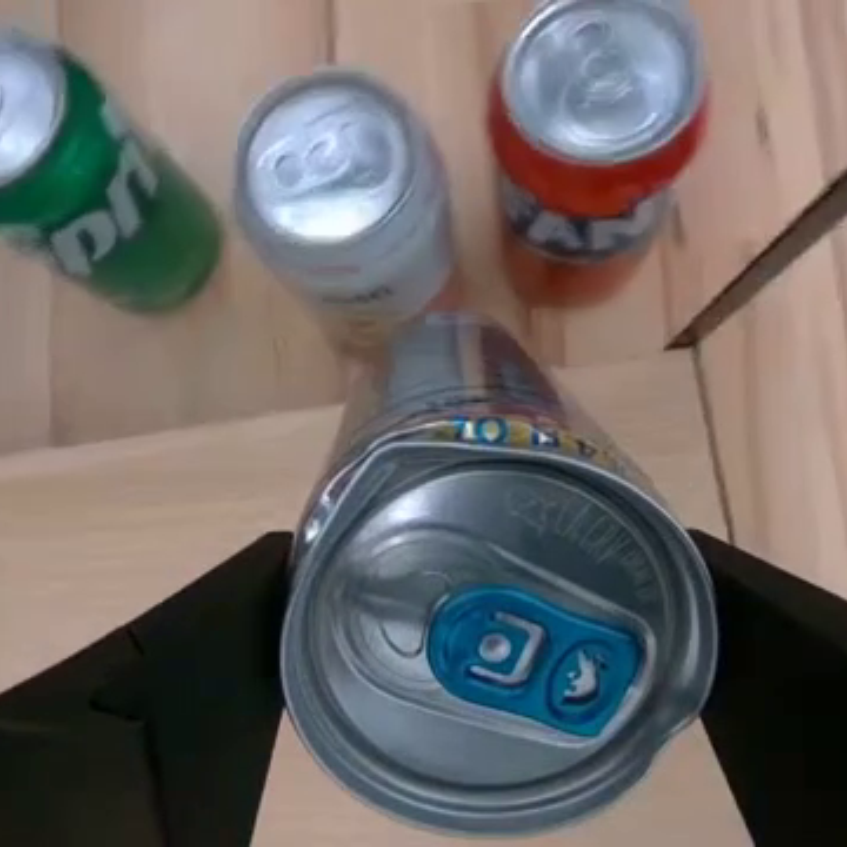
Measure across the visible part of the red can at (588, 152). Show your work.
True span ≈ 5.7 cm
Opposite edges: (495, 152), (695, 152)
Span in the image = 695 − 495 = 200 px
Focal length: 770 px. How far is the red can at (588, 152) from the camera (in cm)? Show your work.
Depth = focal length × true span / span in the image = 770 × 5.7 / 200 = 21.9 cm
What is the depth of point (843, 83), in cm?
32.7
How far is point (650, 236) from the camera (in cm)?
25.0
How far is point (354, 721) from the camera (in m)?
0.092
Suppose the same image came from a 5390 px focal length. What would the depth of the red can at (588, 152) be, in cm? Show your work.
Depth = focal length × true span / span in the image = 5390 × 5.7 / 200 = 153.6 cm
